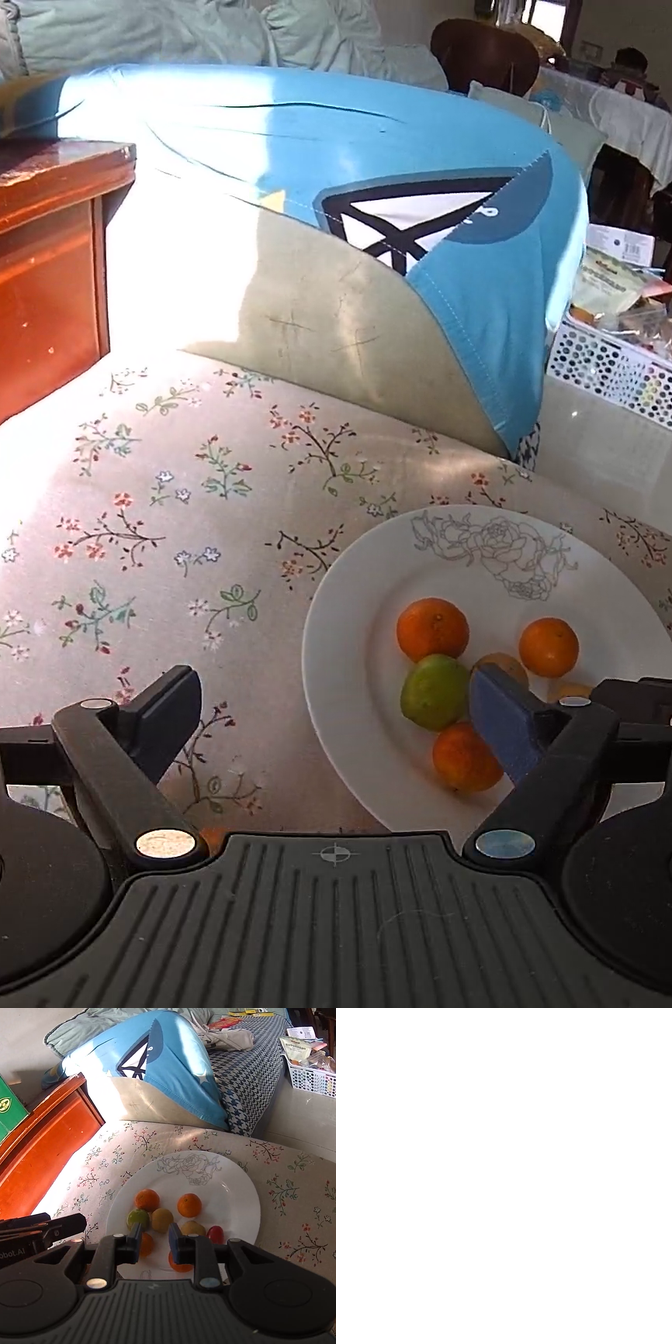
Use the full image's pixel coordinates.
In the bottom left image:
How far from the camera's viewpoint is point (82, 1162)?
40.9 centimetres

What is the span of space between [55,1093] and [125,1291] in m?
0.44

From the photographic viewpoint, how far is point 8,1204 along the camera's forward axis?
0.33m

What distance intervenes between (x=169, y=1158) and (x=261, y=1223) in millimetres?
165

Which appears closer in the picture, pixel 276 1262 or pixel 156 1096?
pixel 276 1262

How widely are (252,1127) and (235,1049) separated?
0.25 m

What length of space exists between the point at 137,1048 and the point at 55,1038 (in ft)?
1.56

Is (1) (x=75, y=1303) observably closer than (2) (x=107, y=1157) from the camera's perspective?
Yes

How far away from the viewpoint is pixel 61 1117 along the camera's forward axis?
0.39m

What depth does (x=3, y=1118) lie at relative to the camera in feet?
0.87

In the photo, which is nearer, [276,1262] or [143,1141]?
[276,1262]

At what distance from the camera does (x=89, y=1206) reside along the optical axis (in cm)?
31.7

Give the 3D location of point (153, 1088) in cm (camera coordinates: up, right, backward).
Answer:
(15.2, -2.3, -30.9)

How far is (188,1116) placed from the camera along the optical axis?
12.78 inches

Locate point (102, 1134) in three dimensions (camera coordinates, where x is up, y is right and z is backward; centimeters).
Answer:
(10.3, -16.1, -44.9)

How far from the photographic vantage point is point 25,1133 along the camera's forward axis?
0.32m

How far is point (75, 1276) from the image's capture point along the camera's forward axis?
6.5 centimetres
